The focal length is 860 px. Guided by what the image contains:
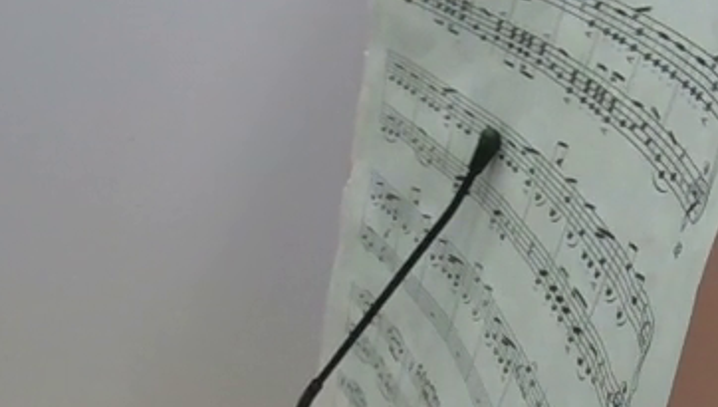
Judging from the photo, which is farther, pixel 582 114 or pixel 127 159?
pixel 127 159

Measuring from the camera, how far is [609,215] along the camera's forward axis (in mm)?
176

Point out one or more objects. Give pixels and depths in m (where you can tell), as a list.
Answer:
- thin black wire clip (486,149)
- white sheet-music page (540,320): 0.198 m

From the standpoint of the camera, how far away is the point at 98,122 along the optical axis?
683 mm

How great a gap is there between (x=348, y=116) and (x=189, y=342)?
253 mm

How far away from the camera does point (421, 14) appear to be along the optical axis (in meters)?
0.27

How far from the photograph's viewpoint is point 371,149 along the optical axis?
1.004 ft

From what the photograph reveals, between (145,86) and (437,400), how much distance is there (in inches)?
19.57

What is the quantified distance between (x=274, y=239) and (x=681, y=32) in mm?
650

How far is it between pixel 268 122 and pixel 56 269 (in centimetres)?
21.2

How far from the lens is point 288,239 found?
799 mm

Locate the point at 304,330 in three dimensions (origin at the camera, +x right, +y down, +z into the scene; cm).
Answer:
(-5.3, 12.6, 84.8)

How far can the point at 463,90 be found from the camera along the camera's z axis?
0.25 meters

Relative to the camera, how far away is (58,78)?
657mm

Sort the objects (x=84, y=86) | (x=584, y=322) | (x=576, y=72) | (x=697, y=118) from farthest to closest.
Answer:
1. (x=84, y=86)
2. (x=576, y=72)
3. (x=584, y=322)
4. (x=697, y=118)

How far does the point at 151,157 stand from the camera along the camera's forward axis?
71.2cm

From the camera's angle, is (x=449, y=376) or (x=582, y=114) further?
(x=449, y=376)

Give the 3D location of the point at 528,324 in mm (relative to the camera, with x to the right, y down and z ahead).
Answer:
(41, 29, 204)
